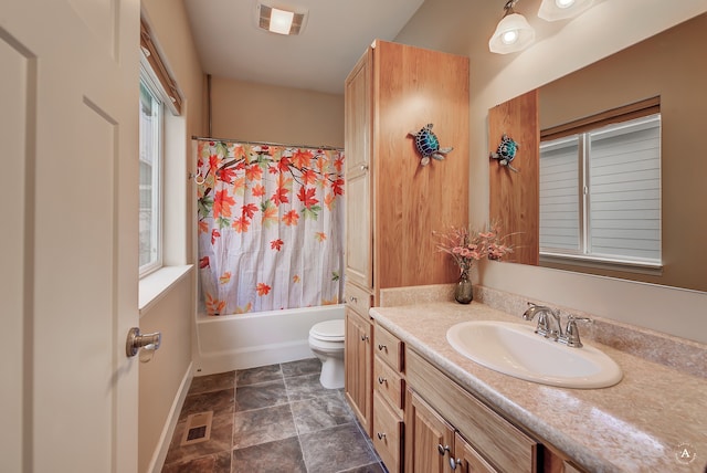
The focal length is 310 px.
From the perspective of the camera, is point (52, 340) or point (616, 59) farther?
point (616, 59)

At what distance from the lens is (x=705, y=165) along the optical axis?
33.0 inches

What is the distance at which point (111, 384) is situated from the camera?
0.65m

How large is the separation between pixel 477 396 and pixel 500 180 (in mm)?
1026

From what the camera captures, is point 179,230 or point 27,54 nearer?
point 27,54

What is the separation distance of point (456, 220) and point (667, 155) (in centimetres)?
85

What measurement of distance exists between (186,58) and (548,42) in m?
2.19

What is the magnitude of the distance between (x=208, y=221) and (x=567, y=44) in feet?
8.07

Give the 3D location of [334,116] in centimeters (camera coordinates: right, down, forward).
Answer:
(-22, -135, 343)

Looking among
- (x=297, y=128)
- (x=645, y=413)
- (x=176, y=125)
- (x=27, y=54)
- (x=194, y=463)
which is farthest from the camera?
(x=297, y=128)

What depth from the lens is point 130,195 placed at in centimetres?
75

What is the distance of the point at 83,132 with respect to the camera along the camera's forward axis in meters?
0.54

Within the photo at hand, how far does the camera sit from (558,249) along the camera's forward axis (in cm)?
123

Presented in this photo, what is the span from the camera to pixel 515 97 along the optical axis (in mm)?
1413

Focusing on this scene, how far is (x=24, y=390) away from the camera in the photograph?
0.40 metres

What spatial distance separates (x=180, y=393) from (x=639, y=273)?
2.45 metres

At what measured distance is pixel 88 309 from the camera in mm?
564

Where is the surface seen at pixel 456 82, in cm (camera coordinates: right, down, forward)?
(56, -83, 165)

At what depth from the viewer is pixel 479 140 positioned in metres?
1.61

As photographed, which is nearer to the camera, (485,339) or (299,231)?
(485,339)

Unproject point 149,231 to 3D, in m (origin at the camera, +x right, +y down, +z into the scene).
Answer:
(-1.26, -0.03, 1.88)

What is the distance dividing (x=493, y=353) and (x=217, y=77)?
3313 millimetres

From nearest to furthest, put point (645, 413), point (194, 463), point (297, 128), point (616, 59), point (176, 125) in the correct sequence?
1. point (645, 413)
2. point (616, 59)
3. point (194, 463)
4. point (176, 125)
5. point (297, 128)
